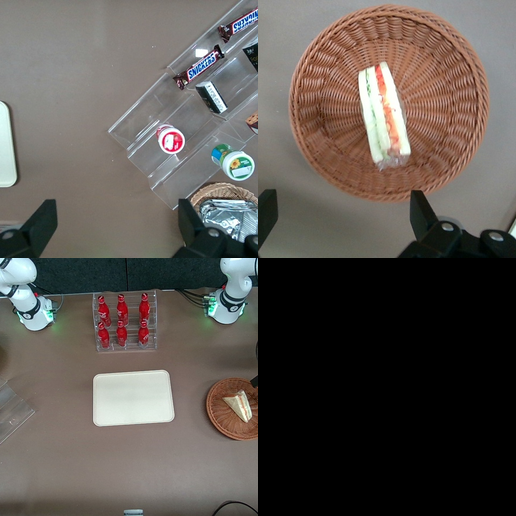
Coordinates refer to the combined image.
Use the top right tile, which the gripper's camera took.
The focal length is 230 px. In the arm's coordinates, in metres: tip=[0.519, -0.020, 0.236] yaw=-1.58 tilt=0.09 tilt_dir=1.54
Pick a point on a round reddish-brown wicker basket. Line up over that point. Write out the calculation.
Round reddish-brown wicker basket: at (454, 135)
Where the gripper would land: (365, 130)
Gap right in the picture: about 0.141 m
Gap up in the picture: about -0.005 m
Picture right, in the arm's axes = (cos(yaw), sin(yaw)) = (cos(-1.58), sin(-1.58)) = (-0.009, -1.000)
Picture up, in the arm's axes = (-sin(yaw), cos(yaw)) = (1.000, -0.009)
Move = gap right * picture right + gap up * picture up = 0.141 * (-0.009, -1.000) + (-0.005) * (1.000, -0.009) = (-0.006, -0.141) m
New position = tip + move = (0.519, -0.020) + (-0.006, -0.141) = (0.513, -0.161) m
Length of the move = sqrt((-0.006)^2 + (-0.141)^2) = 0.141 m
Lined up before moving (within 0.02 m)? 0.141 >= 0.02, so no
